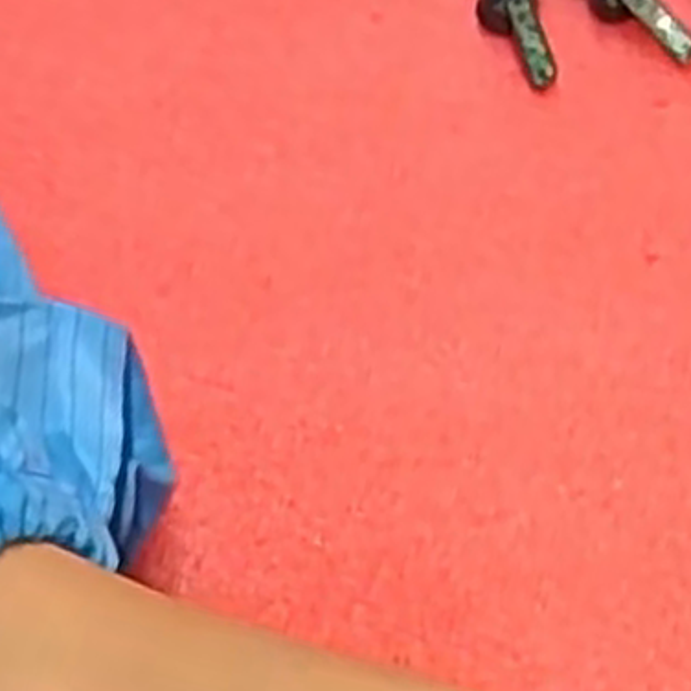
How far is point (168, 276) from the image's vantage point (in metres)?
0.320

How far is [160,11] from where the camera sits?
0.368 m

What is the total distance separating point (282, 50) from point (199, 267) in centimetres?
7.0

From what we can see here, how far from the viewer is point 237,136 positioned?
34.2cm

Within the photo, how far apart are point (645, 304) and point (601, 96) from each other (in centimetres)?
6.2

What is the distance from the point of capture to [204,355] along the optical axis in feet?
1.009

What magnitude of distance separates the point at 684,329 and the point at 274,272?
0.301ft

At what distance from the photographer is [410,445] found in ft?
0.959

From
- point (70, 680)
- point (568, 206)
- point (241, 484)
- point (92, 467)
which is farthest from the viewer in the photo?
point (568, 206)

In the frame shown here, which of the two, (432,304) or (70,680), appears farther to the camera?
(432,304)

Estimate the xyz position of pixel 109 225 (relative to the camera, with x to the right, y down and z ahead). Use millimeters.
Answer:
(-55, -28, 329)

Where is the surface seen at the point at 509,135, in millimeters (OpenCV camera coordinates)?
(40, -51, 338)

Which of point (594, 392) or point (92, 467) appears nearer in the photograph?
point (92, 467)

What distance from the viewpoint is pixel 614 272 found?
315 mm

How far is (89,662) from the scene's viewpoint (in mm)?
190

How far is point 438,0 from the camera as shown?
0.361 meters

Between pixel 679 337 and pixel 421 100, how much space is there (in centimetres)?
8.9

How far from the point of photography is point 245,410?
0.982 feet

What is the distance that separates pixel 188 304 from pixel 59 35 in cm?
9.5

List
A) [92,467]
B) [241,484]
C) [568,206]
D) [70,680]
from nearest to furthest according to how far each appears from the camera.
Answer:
[70,680] → [92,467] → [241,484] → [568,206]

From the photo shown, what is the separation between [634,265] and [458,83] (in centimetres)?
6.8

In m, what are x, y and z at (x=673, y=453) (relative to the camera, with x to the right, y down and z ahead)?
(0.067, 0.022, 0.290)

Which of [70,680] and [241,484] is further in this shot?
[241,484]
